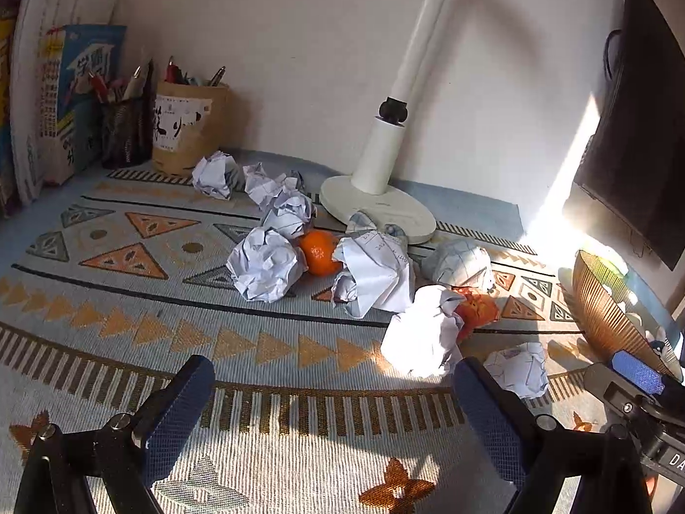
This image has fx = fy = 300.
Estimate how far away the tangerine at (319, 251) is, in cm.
24.3
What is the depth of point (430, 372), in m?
0.17
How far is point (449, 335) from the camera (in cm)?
17.3
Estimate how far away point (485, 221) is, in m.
0.47
